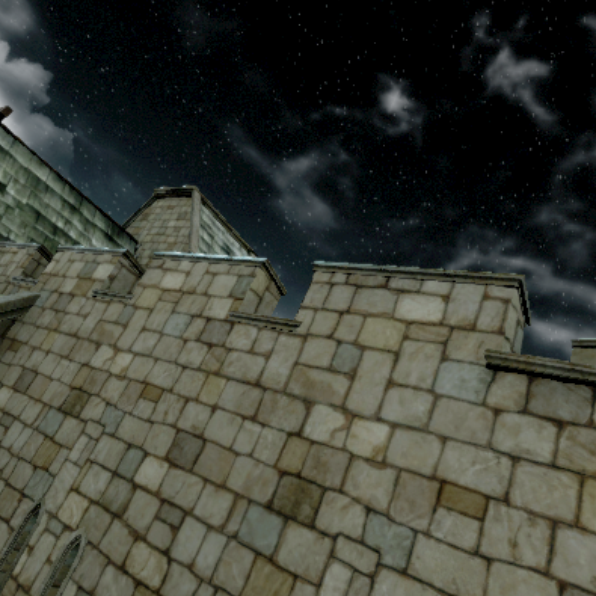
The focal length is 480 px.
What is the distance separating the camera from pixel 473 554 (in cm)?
360

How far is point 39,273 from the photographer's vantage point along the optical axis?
10398mm

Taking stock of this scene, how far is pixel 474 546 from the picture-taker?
362 cm

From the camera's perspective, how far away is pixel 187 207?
18597 mm

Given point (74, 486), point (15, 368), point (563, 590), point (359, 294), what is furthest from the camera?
point (15, 368)

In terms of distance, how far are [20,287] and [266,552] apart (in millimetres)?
7900

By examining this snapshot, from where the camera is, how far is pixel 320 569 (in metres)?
4.05

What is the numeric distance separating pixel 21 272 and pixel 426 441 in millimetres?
9265

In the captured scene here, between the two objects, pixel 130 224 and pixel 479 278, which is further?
pixel 130 224

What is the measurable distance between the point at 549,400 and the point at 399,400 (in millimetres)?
1238

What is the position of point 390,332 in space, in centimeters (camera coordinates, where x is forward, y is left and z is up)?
(494, -94, -35)

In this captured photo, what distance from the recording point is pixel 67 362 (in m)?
7.42

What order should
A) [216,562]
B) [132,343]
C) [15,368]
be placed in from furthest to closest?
[15,368] > [132,343] > [216,562]

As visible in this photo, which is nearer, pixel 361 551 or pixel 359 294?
pixel 361 551

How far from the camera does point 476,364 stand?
4.33 meters

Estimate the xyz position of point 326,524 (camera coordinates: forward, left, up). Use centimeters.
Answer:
(422, -25, -194)

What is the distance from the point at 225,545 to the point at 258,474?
2.23ft

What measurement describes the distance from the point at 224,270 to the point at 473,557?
14.9 ft

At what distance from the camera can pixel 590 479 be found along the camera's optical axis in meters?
3.49

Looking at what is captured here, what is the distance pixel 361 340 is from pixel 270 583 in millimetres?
2339

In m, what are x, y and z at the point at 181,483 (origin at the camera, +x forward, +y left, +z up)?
(5.18, 1.23, -1.96)

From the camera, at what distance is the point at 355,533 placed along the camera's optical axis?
13.4ft

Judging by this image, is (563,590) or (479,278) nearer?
(563,590)
